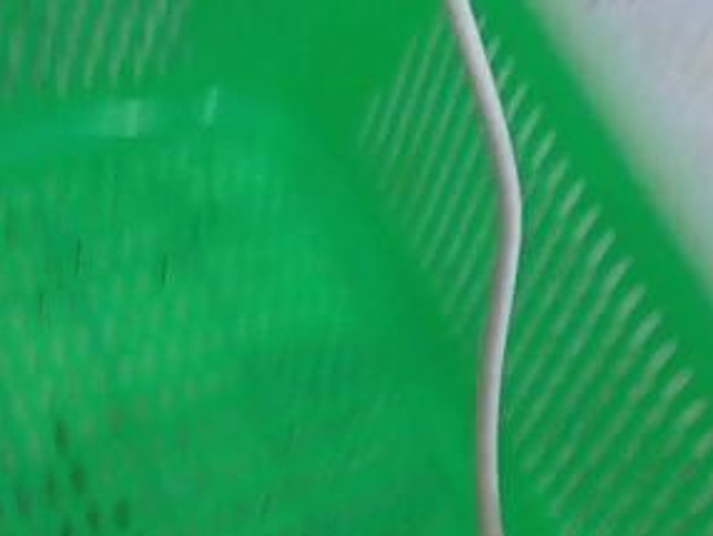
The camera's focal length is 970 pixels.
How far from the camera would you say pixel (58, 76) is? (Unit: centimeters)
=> Maybe 28.8 centimeters.
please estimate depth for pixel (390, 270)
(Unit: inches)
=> Roughly 11.3 inches.
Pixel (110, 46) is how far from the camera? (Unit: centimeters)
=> 28.8 centimeters from the camera.
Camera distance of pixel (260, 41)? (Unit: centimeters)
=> It's roughly 29.3 centimeters from the lens.
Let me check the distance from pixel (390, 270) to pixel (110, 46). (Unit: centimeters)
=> They're about 10.2 centimeters apart.
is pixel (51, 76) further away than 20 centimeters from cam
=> yes
